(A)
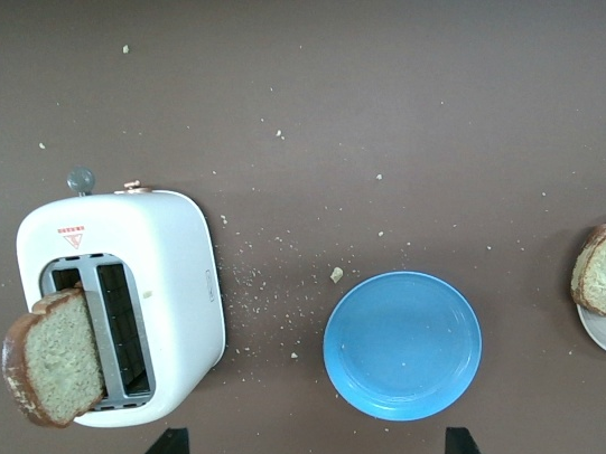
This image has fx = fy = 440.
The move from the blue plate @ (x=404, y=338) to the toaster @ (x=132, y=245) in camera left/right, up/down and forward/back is 26.2 centimetres left, 10.8 centimetres up and 17.8 centimetres back.
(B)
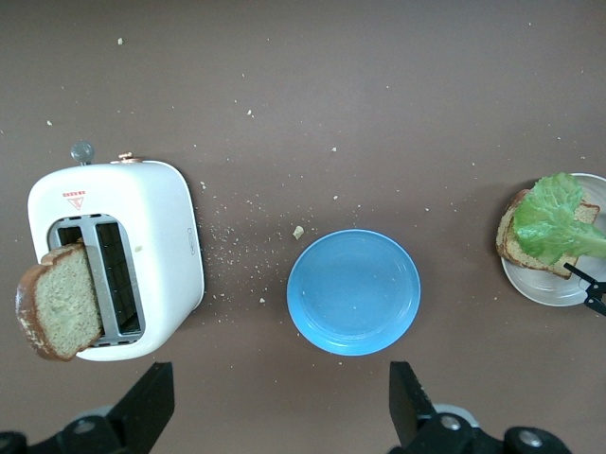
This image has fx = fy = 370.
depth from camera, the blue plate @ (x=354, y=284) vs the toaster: farther
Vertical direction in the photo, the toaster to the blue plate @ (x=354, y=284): down.
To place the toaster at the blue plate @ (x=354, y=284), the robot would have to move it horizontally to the right in the image.
